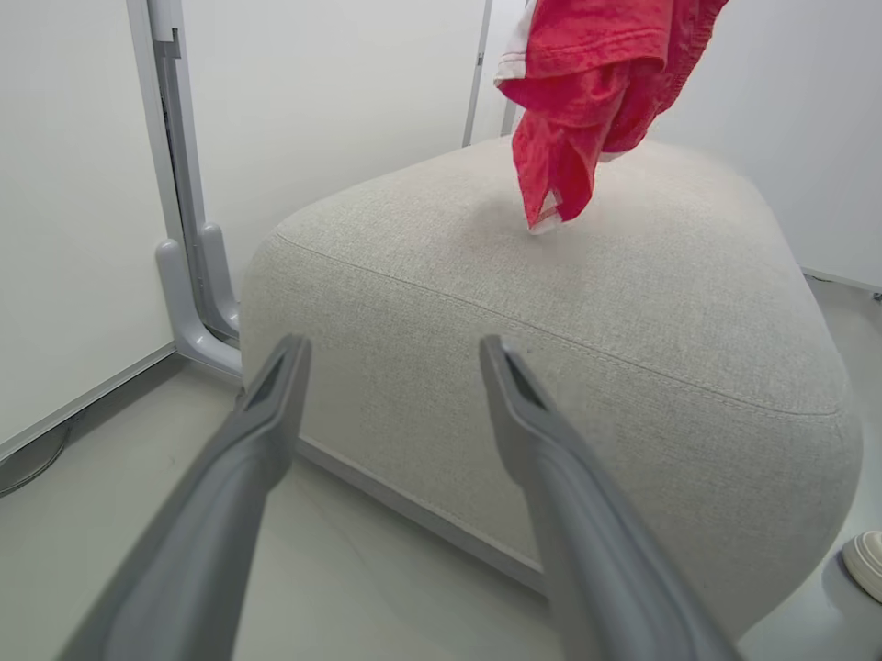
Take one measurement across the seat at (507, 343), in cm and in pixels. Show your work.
True span ~ 52.9 cm
Opposite edges: (242, 278), (861, 431)
Span in pixels = sqrt((861 - 242)**2 + (431 - 278)**2) = 638 px
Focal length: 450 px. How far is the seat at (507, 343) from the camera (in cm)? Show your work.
Depth = focal length * true span / span in pixels = 450 * 52.9 / 638 = 37.3 cm
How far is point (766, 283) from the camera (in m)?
0.387
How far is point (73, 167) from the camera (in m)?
0.483
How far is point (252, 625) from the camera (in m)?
0.441
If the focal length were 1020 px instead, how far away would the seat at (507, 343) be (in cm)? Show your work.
Depth = focal length * true span / span in pixels = 1020 * 52.9 / 638 = 84.6 cm
